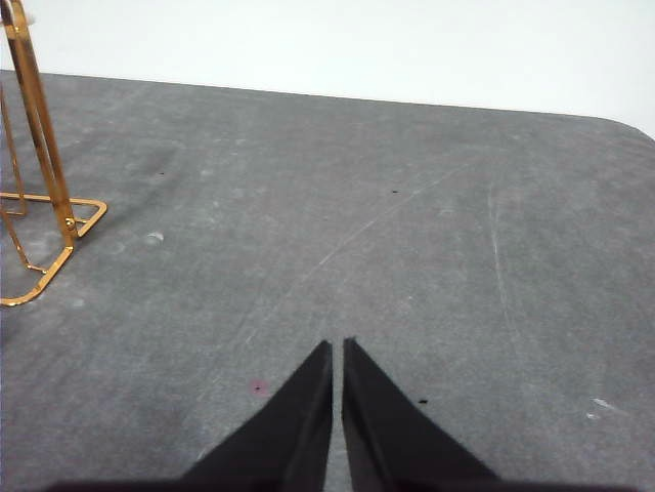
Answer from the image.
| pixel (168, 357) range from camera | 26 cm |
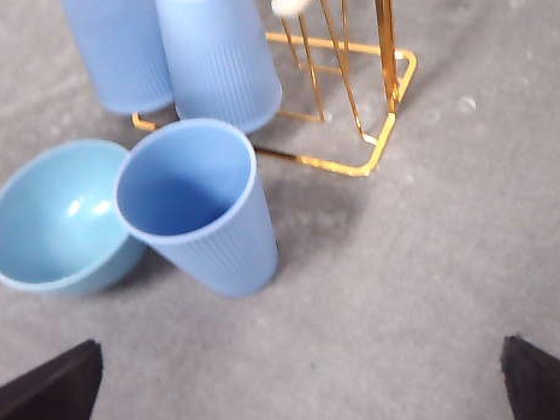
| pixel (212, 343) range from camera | 36 cm |
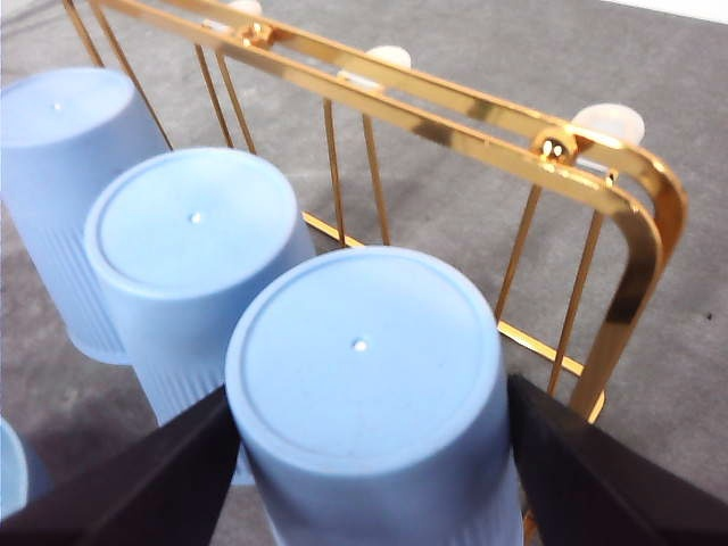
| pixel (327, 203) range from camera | 34 cm |
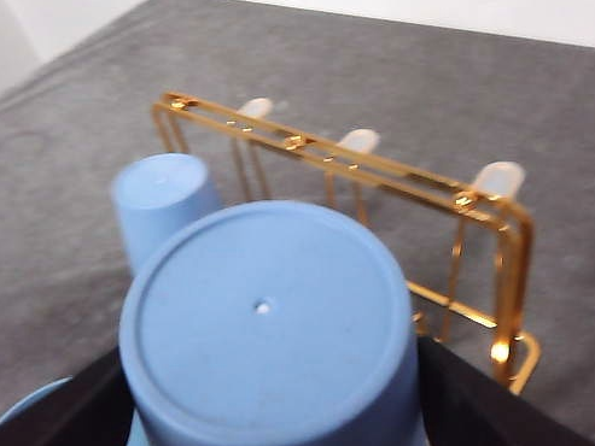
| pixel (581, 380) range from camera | 33 cm |
